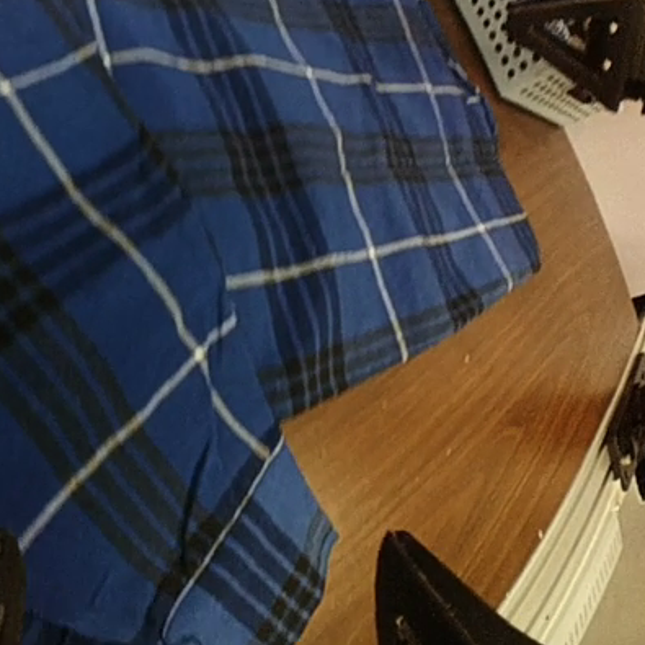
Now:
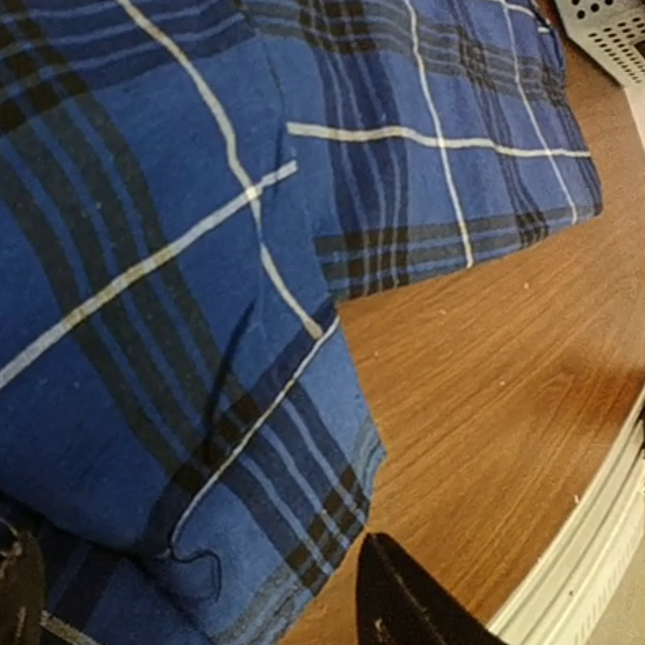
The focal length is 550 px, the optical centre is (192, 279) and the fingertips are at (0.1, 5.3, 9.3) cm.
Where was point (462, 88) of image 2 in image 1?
[391, 192]
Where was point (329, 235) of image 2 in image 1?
[271, 365]
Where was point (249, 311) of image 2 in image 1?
[205, 450]
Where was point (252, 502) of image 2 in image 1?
[222, 596]
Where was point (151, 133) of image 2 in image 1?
[111, 328]
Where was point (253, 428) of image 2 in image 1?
[218, 540]
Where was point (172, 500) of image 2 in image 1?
[160, 604]
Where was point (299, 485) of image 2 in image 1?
[260, 578]
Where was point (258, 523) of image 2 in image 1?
[229, 611]
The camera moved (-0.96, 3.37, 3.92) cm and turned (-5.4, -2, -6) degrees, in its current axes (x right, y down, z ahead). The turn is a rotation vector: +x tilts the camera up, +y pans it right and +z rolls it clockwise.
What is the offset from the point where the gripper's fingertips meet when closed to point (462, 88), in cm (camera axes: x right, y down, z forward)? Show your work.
In image 1: (391, 192)
Lens distortion: too large to triangulate
Depth by eye ≈ 24.6 cm
Right of the camera ≈ 13.8 cm
Down from the camera ≈ -9.7 cm
From the fingertips = (right, down, depth) − fingertips = (13.8, -9.7, 24.6) − (0.1, 5.3, 9.3) = (13.7, -15.0, 15.3) cm
Between the fingers? no
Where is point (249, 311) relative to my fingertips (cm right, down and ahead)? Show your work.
In image 1: (205, 450)
Lens distortion: too large to triangulate
Depth by eye ≈ 14.8 cm
Right of the camera = (x − centre x) × depth ÷ focal length = (249 − 192) × 14.8 ÷ 550 = 1.5 cm
Down from the camera = (y − centre y) × depth ÷ focal length = (311 − 279) × 14.8 ÷ 550 = 0.9 cm
From the fingertips = (right, down, depth) − fingertips = (1.5, 0.9, 14.8) − (0.1, 5.3, 9.3) = (1.4, -4.4, 5.5) cm
Between the fingers? no
